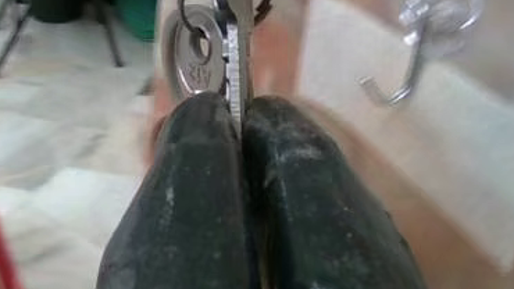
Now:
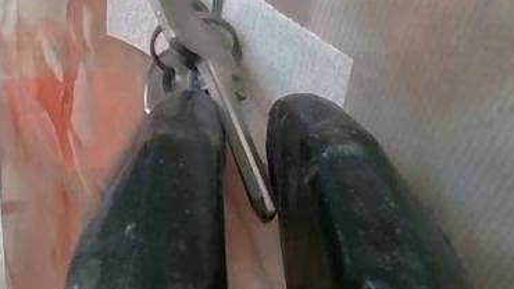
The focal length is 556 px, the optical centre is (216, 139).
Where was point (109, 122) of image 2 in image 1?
hidden
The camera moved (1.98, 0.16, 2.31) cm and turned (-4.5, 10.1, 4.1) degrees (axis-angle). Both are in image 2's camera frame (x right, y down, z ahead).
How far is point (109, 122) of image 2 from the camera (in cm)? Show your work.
Match in image 1: hidden, so can't triangulate
Estimated depth ≈ 19.8 cm
